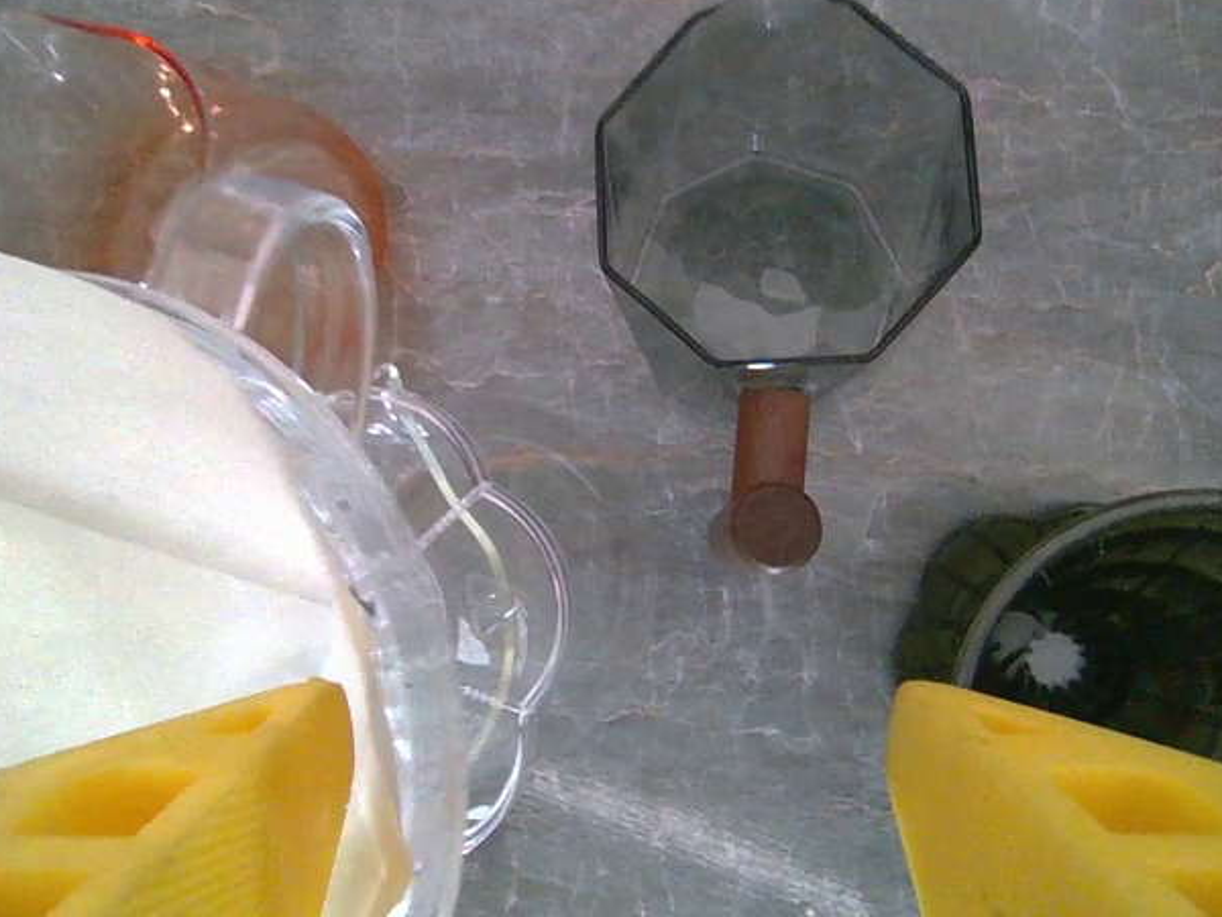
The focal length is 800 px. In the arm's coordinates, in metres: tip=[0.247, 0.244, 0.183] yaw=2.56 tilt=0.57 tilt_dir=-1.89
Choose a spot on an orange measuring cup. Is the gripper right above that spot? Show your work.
Orange measuring cup: at (141, 102)
Going straight down, the gripper lands at: (705, 579)
Error right in the image: about -0.210 m
Error up in the image: about 0.176 m
Image right, in the arm's axes = (cos(yaw), sin(yaw)) = (cos(2.56), sin(2.56)) = (-0.836, 0.549)
Image up, in the arm's axes = (-sin(yaw), cos(yaw)) = (-0.549, -0.836)
Move = error right * image right + error up * image up = -0.210 * (-0.836, 0.549) + 0.176 * (-0.549, -0.836) = (0.079, -0.262) m
New position = tip + move = (0.247, 0.244) + (0.079, -0.262) = (0.326, -0.018) m
Length of the move = sqrt(0.079^2 + (-0.262)^2) = 0.274 m
Lined up (within 0.02 m)? 0.274 >= 0.02, so no
